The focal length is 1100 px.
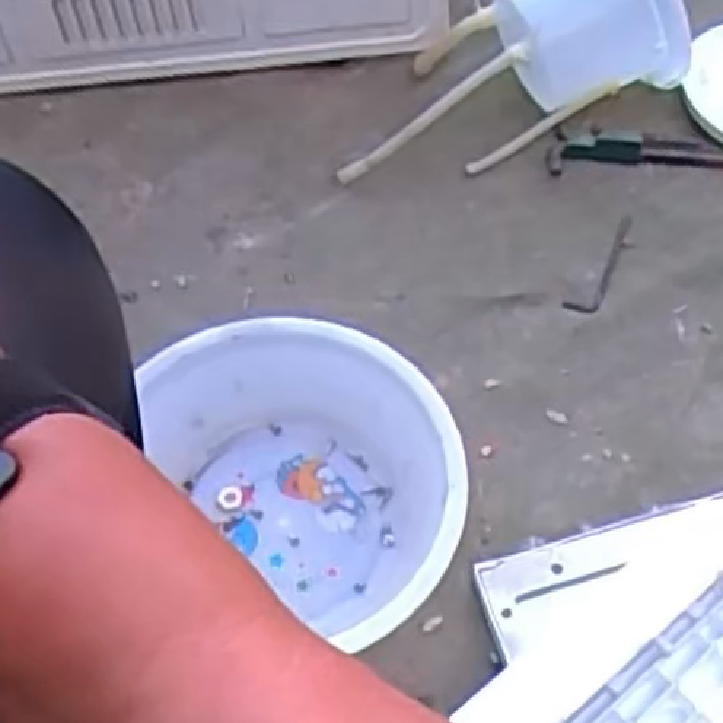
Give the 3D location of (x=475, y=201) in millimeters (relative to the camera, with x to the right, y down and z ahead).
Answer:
(97, -134, 929)

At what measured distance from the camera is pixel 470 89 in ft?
3.143

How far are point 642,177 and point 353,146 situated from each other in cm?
25.5

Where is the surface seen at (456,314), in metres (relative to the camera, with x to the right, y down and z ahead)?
(0.077, -0.038, 0.882)

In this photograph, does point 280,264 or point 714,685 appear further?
point 280,264

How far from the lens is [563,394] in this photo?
845 millimetres

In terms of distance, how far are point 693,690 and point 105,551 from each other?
55.5cm

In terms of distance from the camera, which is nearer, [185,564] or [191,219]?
[185,564]

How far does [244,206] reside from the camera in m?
0.982

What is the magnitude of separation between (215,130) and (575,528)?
52.1 centimetres

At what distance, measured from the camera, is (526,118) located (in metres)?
0.962

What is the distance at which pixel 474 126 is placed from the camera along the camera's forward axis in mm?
967

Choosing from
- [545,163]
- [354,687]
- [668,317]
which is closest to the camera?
[354,687]

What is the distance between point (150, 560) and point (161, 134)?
2.944 feet

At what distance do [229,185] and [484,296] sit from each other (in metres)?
0.268

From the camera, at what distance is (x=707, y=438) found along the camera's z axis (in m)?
0.813

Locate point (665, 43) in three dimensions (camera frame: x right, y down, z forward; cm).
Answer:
(25.1, -26.3, 90.0)

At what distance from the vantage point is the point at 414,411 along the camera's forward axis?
30.73 inches

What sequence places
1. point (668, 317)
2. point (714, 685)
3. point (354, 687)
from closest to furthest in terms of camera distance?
point (354, 687) → point (714, 685) → point (668, 317)

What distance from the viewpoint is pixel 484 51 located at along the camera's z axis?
967 mm

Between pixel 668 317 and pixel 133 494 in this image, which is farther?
pixel 668 317

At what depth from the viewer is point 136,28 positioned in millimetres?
1041

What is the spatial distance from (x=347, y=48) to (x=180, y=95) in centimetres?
16.4
